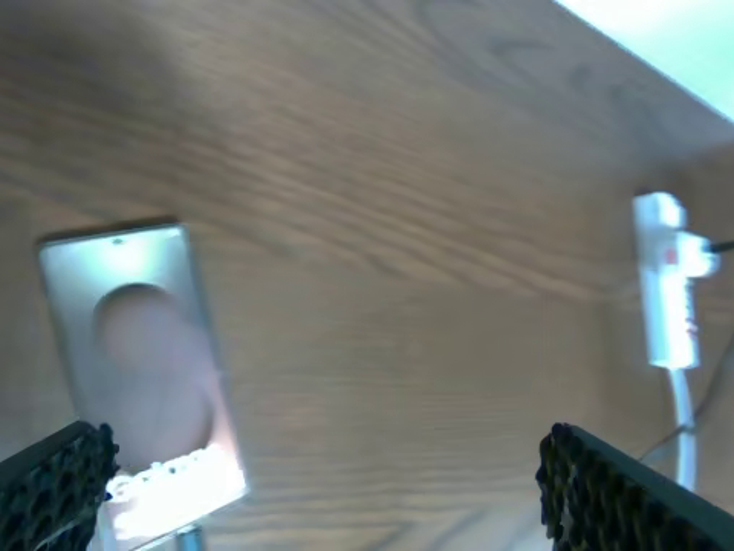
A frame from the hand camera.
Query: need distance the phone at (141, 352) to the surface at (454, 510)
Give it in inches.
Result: Approximately 10.5 in.
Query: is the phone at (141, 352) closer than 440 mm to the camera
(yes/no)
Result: yes
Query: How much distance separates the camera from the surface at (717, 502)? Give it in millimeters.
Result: That's 652 mm.
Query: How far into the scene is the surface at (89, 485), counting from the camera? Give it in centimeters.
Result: I'd estimate 8.7 cm.
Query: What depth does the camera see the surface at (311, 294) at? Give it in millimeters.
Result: The camera is 335 mm from the surface at (311, 294).
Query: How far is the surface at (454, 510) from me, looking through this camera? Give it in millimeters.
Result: About 385 mm.
